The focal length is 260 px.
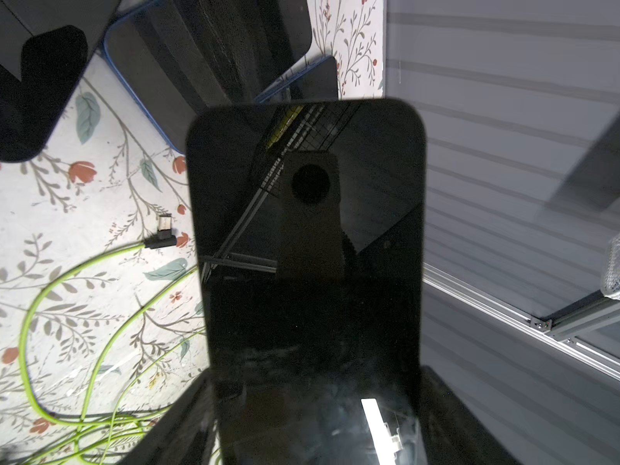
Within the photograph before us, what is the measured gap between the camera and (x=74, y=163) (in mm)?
135

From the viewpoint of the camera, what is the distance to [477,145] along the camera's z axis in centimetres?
41.2

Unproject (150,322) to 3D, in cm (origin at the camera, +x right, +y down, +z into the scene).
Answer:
(-12.7, 6.7, 21.0)

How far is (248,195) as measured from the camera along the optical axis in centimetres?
7.3

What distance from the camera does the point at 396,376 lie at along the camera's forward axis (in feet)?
0.274

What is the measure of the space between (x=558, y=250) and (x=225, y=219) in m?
0.611

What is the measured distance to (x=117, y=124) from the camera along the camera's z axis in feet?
0.470

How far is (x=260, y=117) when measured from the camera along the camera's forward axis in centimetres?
6.9

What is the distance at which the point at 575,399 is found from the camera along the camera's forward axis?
1.869 feet

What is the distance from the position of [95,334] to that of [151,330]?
41 millimetres

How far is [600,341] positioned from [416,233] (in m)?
0.791

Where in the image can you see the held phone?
[305,262]

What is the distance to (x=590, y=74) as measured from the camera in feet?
0.915

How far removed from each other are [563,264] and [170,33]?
2.168ft

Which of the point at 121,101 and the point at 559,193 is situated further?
the point at 559,193

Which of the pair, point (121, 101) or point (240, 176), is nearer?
point (240, 176)

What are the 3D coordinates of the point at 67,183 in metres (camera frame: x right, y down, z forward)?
(-0.124, -0.024, 0.136)

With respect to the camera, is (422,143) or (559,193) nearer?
(422,143)
